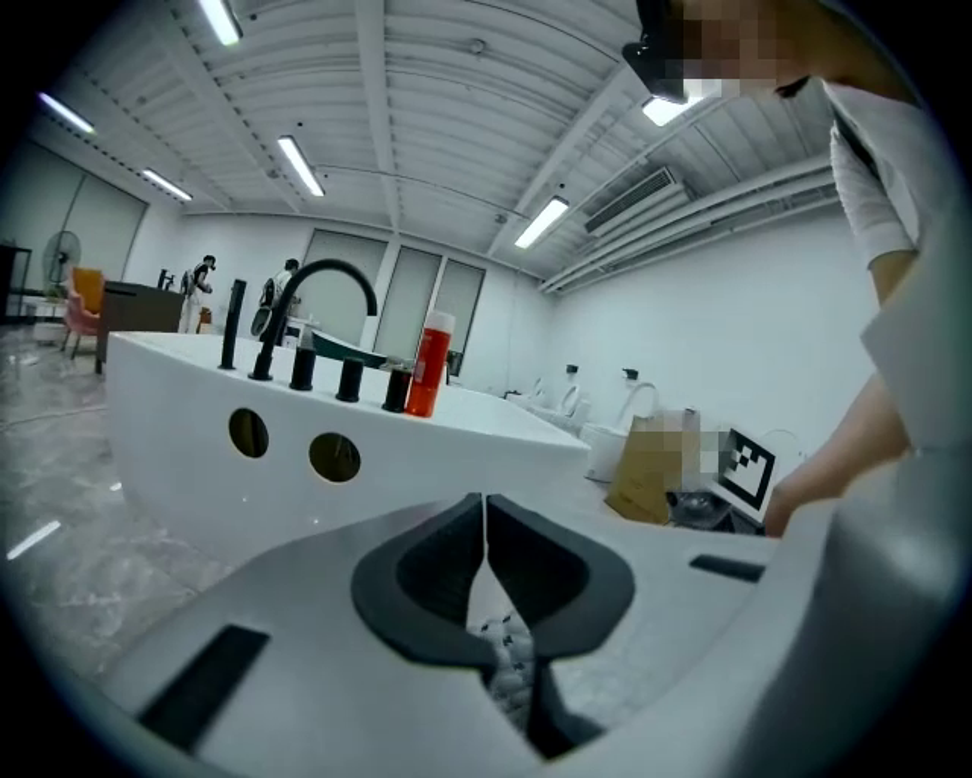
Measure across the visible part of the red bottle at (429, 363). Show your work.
Actual size ≈ 21.6 cm
Edge pixels: (418, 417), (441, 313)
Size in pixels = √((441 - 418)² + (417 - 313)²) = 107 px
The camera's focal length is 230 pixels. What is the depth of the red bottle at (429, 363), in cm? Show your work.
Depth = focal length × actual size / size in pixels = 230 × 21.6 / 107 = 46.4 cm
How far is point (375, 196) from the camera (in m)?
2.74
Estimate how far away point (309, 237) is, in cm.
321.3
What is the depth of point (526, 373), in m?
4.58
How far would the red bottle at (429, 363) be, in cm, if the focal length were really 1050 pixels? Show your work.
Depth = focal length × actual size / size in pixels = 1050 × 21.6 / 107 = 212.0 cm
